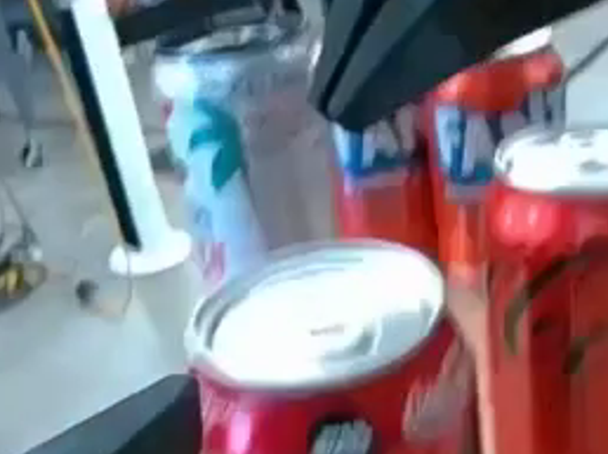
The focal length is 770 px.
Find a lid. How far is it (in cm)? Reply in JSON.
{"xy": [307, 325], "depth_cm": 15.9}
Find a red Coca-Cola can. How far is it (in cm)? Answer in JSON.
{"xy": [595, 196], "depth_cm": 19.7}
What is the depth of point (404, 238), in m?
0.398
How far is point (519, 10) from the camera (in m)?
0.177
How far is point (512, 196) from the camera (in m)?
0.209
